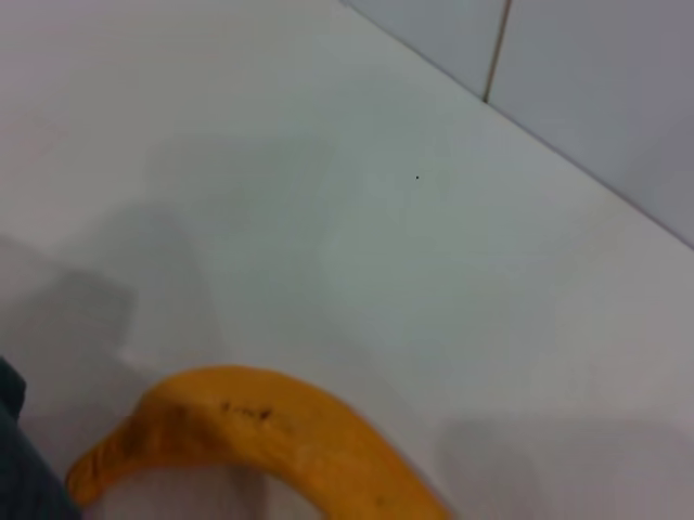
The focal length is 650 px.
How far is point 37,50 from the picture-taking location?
38.0 cm

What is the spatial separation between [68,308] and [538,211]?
8.75 inches

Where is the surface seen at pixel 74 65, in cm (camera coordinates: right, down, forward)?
(-15.8, -11.1, 37.4)

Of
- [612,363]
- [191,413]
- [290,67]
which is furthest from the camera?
[290,67]

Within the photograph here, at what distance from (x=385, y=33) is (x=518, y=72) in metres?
0.105

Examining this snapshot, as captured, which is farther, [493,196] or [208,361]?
[493,196]

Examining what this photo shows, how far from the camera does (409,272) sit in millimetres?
303

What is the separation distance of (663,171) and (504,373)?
11.8cm

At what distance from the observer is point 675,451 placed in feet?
0.851

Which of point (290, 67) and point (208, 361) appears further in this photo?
point (290, 67)

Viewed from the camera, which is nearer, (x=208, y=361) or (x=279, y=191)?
(x=208, y=361)

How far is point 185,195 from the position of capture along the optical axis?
1.059ft

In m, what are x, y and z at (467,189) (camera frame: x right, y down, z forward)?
(0.058, -0.037, 0.334)

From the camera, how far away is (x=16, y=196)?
0.317m

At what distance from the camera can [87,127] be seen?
34.6 cm

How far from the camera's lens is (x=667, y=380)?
0.277 m

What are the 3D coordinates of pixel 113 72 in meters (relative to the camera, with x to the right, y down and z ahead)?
(-0.136, -0.107, 0.373)

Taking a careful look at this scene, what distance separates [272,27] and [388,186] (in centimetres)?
14.3

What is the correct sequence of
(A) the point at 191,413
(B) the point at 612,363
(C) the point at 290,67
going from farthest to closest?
(C) the point at 290,67 > (B) the point at 612,363 > (A) the point at 191,413

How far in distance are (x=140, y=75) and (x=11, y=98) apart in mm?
68

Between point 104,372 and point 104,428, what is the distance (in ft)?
0.079

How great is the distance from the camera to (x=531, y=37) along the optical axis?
31.1cm

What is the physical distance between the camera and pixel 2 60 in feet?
1.225
